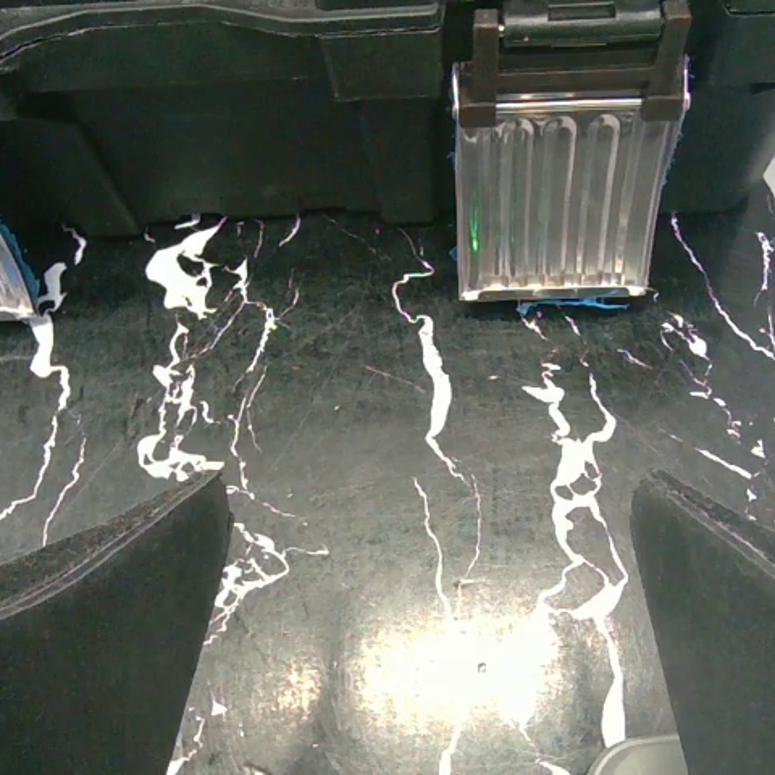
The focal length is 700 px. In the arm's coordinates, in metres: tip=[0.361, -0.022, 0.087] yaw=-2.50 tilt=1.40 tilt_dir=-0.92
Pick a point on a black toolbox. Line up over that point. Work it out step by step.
Black toolbox: pixel (238, 129)
Where the gripper would land: (442, 578)
Offset right in the picture ≈ -0.063 m
Offset up in the picture ≈ 0.134 m
Picture right, in the arm's axes = (cos(yaw), sin(yaw)) = (cos(-2.50), sin(-2.50)) = (-0.801, -0.598)
Picture up, in the arm's axes = (-sin(yaw), cos(yaw)) = (0.598, -0.801)
Move = offset right × picture right + offset up × picture up = -0.063 × (-0.801, -0.598) + 0.134 × (0.598, -0.801) = (0.131, -0.070) m
Goal = tip + move = (0.361, -0.022) + (0.131, -0.070) = (0.492, -0.092) m
Distance to move = √(0.131² + (-0.070)²) = 0.149 m
Lined up before the move (within 0.02 m)? 0.149 ≥ 0.02, so no
